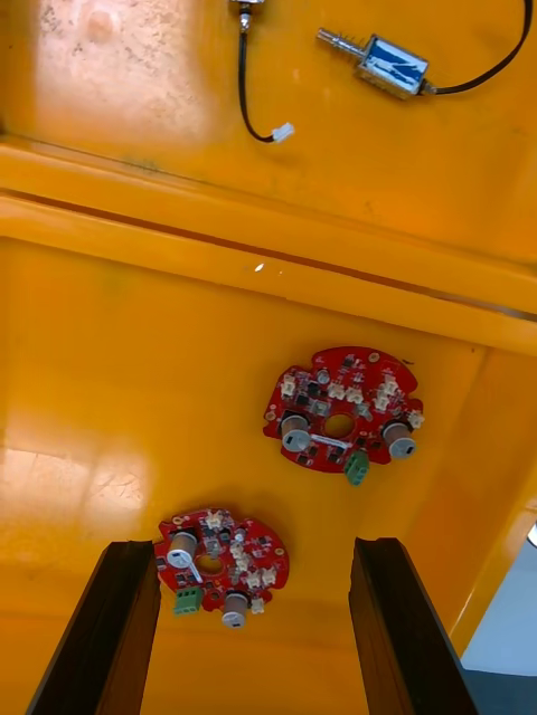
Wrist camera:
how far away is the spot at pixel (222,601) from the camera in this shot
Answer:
308 mm
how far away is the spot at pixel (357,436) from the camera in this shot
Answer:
273 mm
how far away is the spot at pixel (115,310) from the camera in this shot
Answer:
242 mm
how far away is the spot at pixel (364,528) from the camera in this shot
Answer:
305 mm
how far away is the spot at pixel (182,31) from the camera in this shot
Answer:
203 mm
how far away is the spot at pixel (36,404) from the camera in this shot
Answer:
258 mm
